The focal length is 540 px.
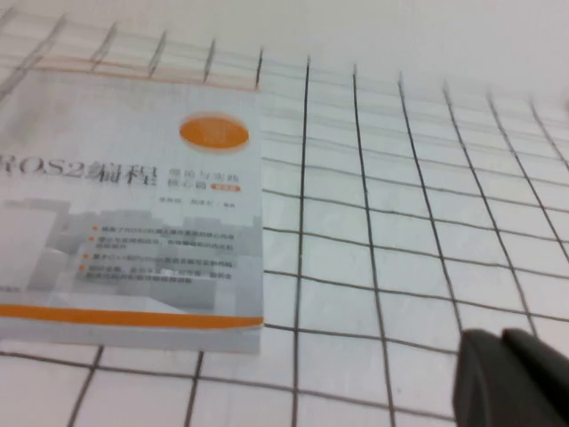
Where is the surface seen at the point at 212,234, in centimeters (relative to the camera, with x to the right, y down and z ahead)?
(-4.4, 0.6, 33.8)

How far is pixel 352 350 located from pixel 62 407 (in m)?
0.15

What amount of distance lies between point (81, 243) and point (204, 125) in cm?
15.7

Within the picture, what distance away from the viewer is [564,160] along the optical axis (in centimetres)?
52.8

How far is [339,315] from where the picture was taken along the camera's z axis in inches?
12.65

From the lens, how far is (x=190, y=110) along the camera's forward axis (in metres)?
0.44

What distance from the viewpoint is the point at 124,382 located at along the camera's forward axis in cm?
26.2

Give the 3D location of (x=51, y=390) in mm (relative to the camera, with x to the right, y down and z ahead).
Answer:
(-107, 77, 251)

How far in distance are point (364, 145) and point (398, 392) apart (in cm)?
24.1

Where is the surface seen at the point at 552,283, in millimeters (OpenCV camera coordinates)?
(191, 41, 386)

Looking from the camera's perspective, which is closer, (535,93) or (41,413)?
(41,413)

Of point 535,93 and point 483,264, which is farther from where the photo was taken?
point 535,93

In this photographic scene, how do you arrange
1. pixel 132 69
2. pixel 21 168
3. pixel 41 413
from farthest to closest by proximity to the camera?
pixel 132 69 → pixel 21 168 → pixel 41 413

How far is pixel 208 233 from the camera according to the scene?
338 millimetres

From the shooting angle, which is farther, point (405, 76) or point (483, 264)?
point (405, 76)

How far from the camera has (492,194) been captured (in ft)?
1.50

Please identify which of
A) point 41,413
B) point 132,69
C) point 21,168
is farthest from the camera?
point 132,69

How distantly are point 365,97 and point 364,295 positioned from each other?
26.4 cm

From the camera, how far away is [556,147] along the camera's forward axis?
0.54 meters

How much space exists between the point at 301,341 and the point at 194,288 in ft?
0.22

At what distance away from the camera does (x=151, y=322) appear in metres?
0.28

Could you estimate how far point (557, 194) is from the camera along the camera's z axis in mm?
479
